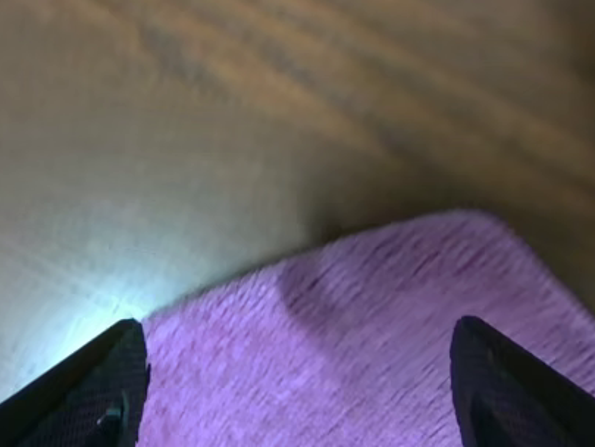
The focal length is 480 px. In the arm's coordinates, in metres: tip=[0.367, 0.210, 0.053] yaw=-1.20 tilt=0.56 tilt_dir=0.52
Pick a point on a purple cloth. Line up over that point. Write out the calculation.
Purple cloth: pixel (301, 358)
Going straight down, the gripper lands at: (310, 311)
Gap right in the image ≈ -0.003 m
Gap up in the image ≈ -0.015 m
Image right, in the arm's axes = (cos(yaw), sin(yaw)) = (cos(-1.20), sin(-1.20)) = (0.362, -0.932)
Image up, in the arm's axes = (-sin(yaw), cos(yaw)) = (0.932, 0.362)
Move = gap right × image right + gap up × image up = -0.003 × (0.362, -0.932) + (-0.015) × (0.932, 0.362) = (-0.015, -0.003) m
Target = tip + move = (0.367, 0.210) + (-0.015, -0.003) = (0.352, 0.207) m
Distance to move = √((-0.015)² + (-0.003)²) = 0.015 m
Already lined up (within 0.02 m)? 0.015 < 0.02, so yes
